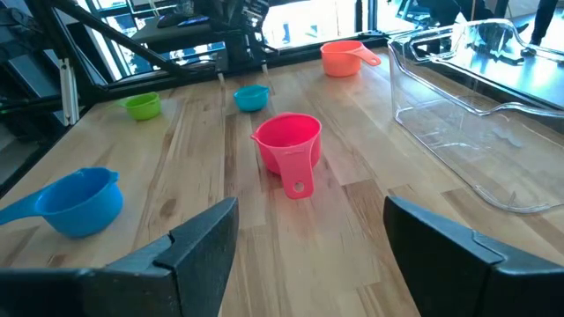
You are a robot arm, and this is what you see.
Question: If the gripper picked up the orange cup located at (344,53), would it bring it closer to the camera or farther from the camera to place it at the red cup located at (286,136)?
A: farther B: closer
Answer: B: closer

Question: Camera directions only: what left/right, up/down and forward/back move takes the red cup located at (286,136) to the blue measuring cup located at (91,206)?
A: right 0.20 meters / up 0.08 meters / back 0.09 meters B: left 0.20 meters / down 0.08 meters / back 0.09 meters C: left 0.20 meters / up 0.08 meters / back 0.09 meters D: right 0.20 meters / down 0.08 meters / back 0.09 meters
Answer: B: left 0.20 meters / down 0.08 meters / back 0.09 meters

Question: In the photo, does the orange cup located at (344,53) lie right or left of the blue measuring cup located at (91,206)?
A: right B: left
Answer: A: right

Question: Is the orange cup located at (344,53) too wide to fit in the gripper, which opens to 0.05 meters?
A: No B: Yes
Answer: B: Yes

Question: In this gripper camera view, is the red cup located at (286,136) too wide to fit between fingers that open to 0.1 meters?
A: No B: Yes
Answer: A: No

